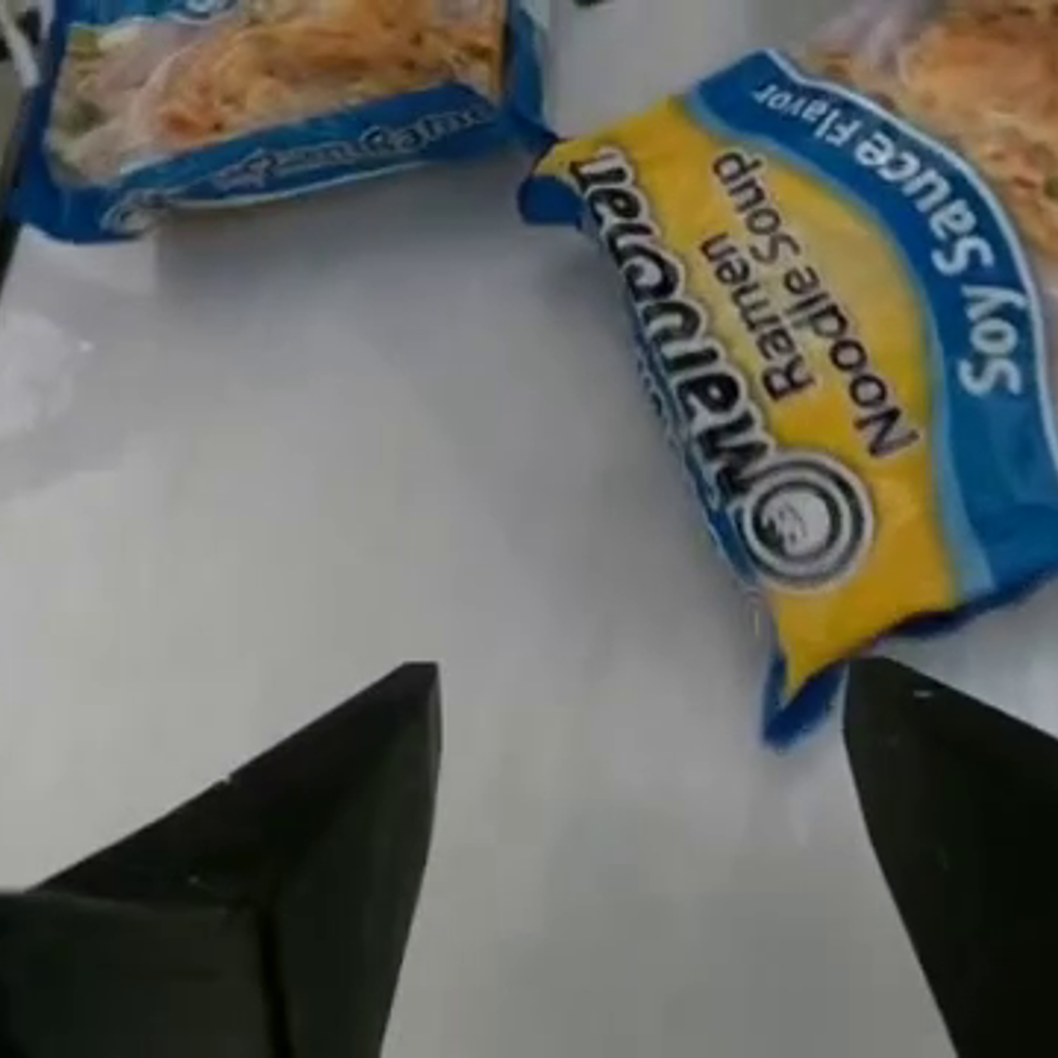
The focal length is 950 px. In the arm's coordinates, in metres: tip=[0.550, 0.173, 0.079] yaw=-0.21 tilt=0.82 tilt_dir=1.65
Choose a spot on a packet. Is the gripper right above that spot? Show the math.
Packet: pixel (1018, 339)
Where the gripper would land: (717, 784)
Error right in the picture ≈ 0.056 m
Error up in the picture ≈ 0.063 m
Picture right, in the arm's axes = (cos(yaw), sin(yaw)) = (cos(-0.21), sin(-0.21)) = (0.978, -0.208)
Picture up, in the arm's axes = (-sin(yaw), cos(yaw)) = (0.208, 0.978)
Move = error right × picture right + error up × picture up = 0.056 × (0.978, -0.208) + 0.063 × (0.208, 0.978) = (0.068, 0.050) m
New position = tip + move = (0.550, 0.173) + (0.068, 0.050) = (0.618, 0.223) m
Length of the move = √(0.068² + 0.050²) = 0.084 m
Lined up (within 0.02 m)? 0.084 ≥ 0.02, so no
